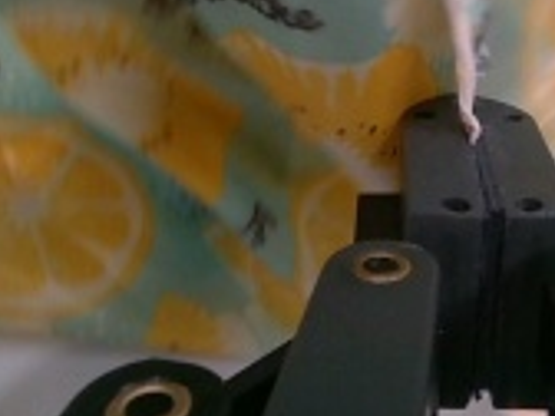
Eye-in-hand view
**Question:** Range to the surface at (249,209)? Answer in meters.
**Answer:** Estimated at 0.157 m.

**Question:** Which object, the surface at (302,364) or the surface at (173,160), has more distance to the camera?
**Answer:** The surface at (173,160) is the more distant one.

**Question:** How far is the surface at (348,378) from me, looking through this camera? Answer in meters.
**Answer:** The depth is 0.061 m.

